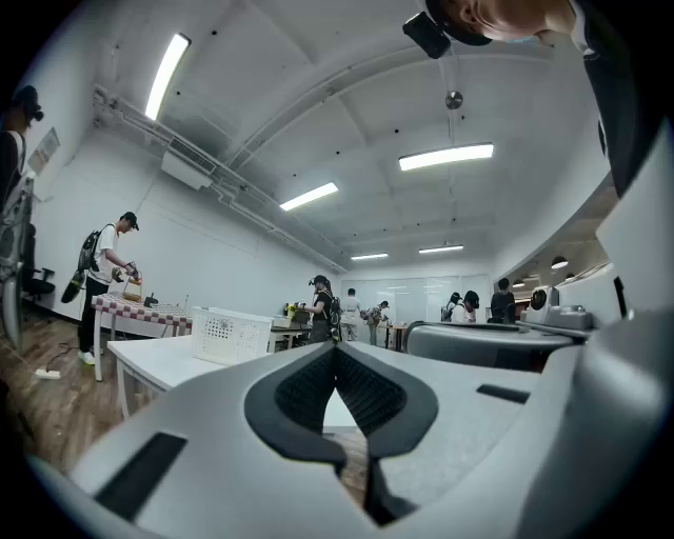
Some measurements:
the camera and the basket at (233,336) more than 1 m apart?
No
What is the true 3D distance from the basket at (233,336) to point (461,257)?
5.96 m
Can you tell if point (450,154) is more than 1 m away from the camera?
Yes
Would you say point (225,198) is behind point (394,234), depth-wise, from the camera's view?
No
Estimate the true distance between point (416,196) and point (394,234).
1.67 m
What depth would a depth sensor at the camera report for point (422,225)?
4.42 m
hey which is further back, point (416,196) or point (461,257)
Point (461,257)
